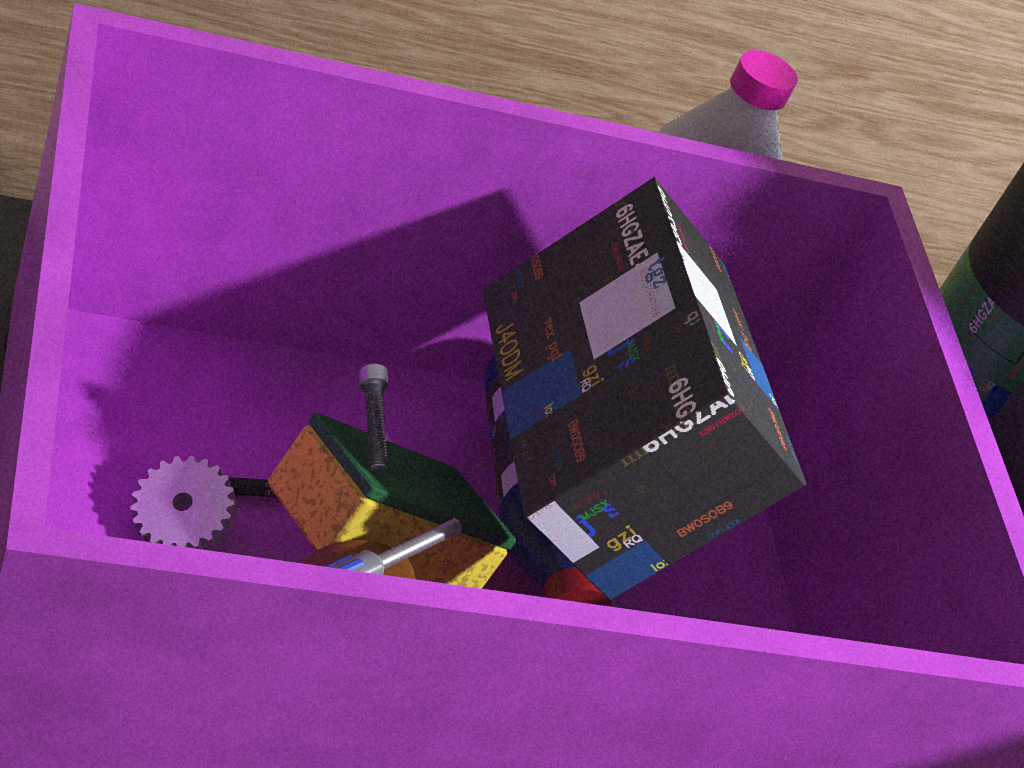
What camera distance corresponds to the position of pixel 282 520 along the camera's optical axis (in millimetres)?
856

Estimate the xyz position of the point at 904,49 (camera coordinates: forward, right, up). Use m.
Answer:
(1.344, 0.282, 0.241)

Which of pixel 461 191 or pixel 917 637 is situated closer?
pixel 917 637

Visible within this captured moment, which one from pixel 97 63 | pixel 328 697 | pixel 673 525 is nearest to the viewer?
pixel 328 697

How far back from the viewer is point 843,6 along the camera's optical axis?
4.301 ft

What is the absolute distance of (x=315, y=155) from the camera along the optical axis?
85.1cm

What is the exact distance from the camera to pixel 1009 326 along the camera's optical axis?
0.894m

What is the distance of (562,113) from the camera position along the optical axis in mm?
859

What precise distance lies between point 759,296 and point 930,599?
0.202 meters

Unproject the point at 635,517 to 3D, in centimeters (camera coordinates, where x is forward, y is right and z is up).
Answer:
(74.6, 4.9, -5.3)

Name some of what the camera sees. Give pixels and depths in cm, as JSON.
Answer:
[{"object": "gear", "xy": [179, 493], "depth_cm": 81.8}, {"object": "bolt", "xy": [374, 391], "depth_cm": 79.6}]

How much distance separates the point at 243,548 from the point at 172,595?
0.744 feet

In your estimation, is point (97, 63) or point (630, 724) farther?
point (97, 63)

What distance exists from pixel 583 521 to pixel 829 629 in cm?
19.6

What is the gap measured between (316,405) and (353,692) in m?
0.277

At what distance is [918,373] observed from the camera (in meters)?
0.845

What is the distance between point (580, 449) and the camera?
745mm

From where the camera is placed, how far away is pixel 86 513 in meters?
0.821
